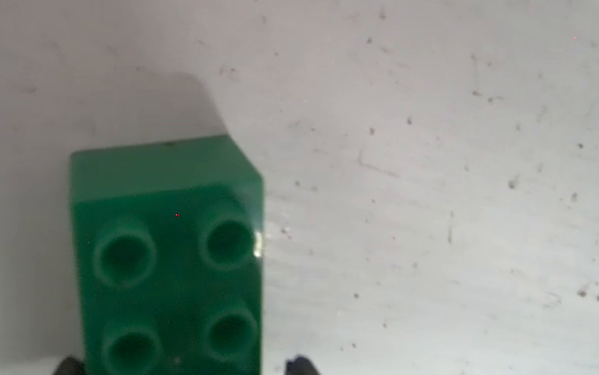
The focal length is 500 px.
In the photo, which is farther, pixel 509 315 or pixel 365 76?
pixel 509 315

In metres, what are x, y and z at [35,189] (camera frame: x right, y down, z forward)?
(-0.049, 0.001, 0.087)

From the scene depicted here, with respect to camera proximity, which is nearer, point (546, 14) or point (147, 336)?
point (147, 336)

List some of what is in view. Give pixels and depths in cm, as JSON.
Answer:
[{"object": "dark green brick", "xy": [171, 326], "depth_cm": 8.7}]

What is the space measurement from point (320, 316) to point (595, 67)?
81 mm

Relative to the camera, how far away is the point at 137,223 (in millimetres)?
77

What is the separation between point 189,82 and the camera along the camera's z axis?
0.298 feet

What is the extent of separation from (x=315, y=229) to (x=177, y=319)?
0.039 m

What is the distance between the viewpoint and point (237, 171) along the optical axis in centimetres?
8.6

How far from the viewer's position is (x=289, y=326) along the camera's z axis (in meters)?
0.124

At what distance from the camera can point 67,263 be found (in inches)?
3.77

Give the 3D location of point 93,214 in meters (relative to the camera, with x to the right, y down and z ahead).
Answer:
(-0.032, 0.004, 0.075)

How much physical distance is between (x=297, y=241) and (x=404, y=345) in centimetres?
4.3

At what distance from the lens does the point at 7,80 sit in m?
0.077

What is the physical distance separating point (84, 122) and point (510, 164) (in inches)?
3.80

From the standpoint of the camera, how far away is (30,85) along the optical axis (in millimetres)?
79

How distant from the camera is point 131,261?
0.079 meters

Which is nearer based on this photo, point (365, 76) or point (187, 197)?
point (187, 197)
